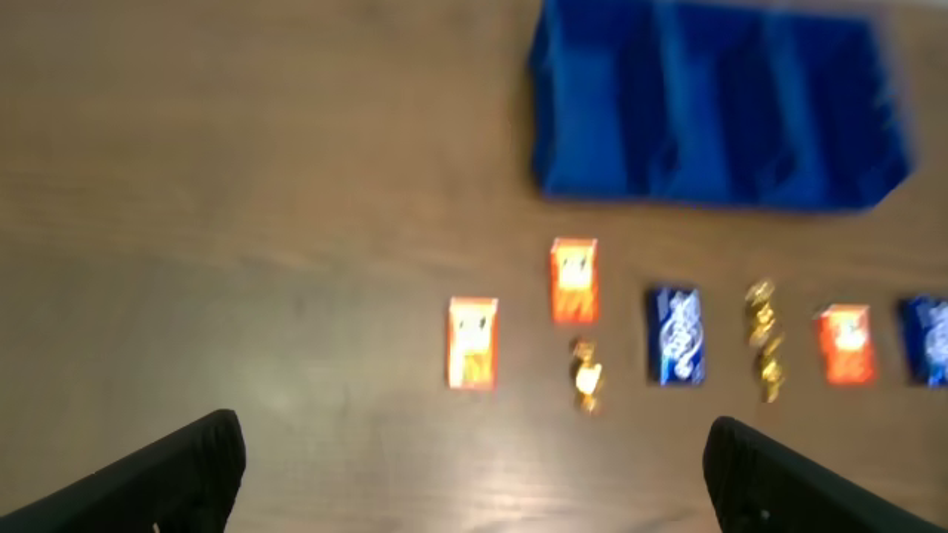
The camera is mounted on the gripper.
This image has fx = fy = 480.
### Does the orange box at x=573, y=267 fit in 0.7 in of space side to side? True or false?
false

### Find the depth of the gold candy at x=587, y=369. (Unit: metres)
0.377 m

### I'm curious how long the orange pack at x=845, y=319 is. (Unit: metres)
0.068 m

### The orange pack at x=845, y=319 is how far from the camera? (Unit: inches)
16.7 in

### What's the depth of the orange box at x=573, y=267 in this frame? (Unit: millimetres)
402 mm

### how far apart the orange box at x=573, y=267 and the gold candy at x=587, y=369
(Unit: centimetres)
8.4 cm

